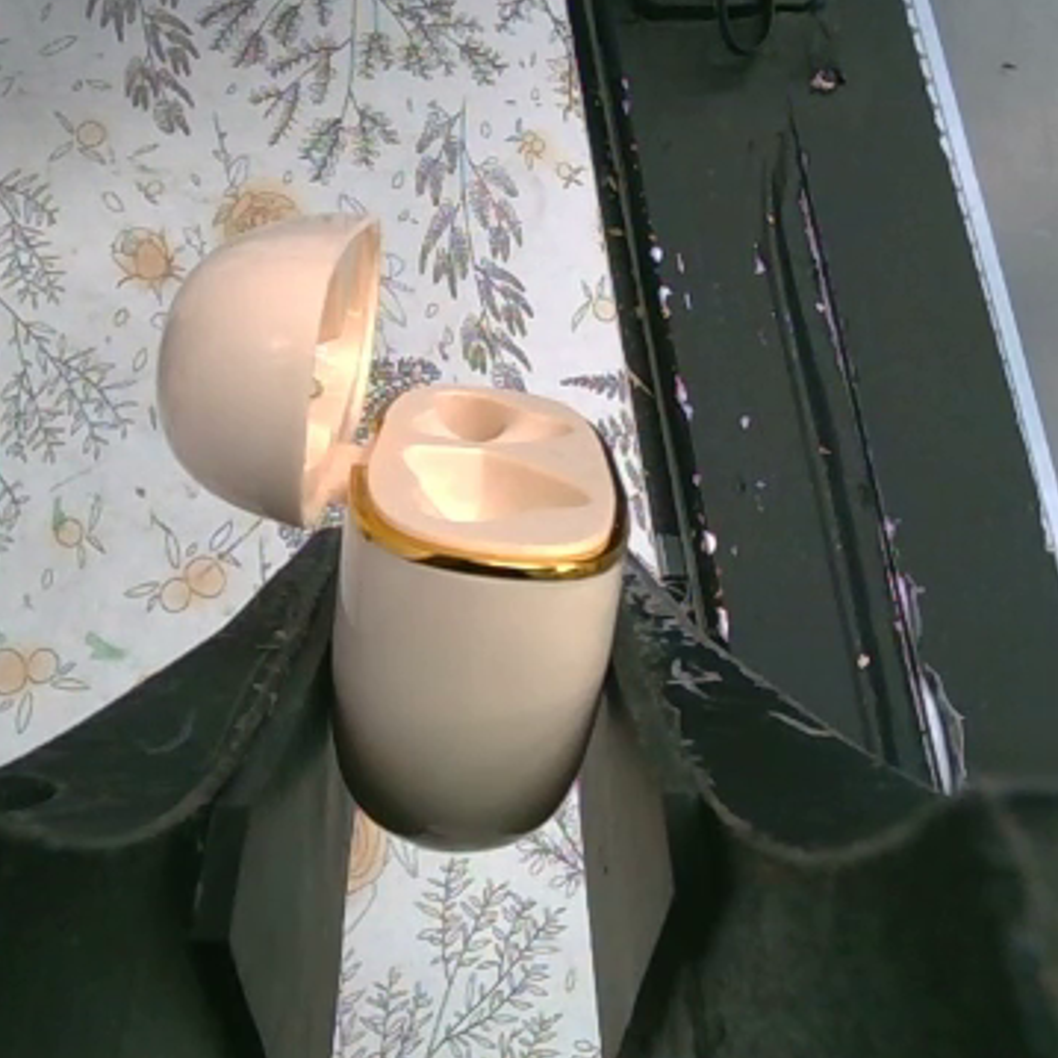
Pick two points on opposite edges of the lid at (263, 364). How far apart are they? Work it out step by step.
Physical size ~ 2.2 cm
Endpoints: (241, 508), (285, 222)
Size in the image = sqrt((285 - 241)**2 + (508 - 222)**2) = 289 px
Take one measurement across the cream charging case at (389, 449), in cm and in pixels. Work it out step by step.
Physical size ~ 5.0 cm
Endpoints: (272, 226), (567, 787)
Size in the image = sqrt((567 - 272)**2 + (787 - 226)**2) = 634 px
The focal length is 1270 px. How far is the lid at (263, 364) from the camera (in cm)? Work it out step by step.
Distance from the camera = focal length * physical size / size in the image = 1270 * 2.2 / 289 = 9.7 cm
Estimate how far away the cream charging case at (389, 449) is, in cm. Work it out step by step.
Distance from the camera = focal length * physical size / size in the image = 1270 * 5.0 / 634 = 10.0 cm
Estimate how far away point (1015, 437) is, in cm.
43.1
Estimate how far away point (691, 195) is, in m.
0.442
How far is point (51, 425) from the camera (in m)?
0.382
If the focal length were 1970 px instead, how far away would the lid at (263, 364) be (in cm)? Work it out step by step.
Distance from the camera = focal length * physical size / size in the image = 1970 * 2.2 / 289 = 15.0 cm
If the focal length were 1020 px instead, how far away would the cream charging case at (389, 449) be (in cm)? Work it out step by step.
Distance from the camera = focal length * physical size / size in the image = 1020 * 5.0 / 634 = 8.0 cm
